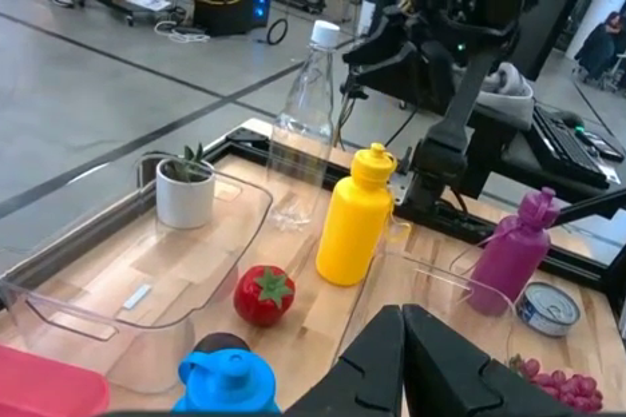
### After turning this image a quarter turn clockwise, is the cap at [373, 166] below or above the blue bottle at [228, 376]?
below

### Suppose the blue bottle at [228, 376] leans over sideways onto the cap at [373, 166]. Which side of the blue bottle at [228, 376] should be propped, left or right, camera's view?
right

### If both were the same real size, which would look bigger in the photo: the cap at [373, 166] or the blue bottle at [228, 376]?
the blue bottle

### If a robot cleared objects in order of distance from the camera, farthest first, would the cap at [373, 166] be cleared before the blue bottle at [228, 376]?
yes

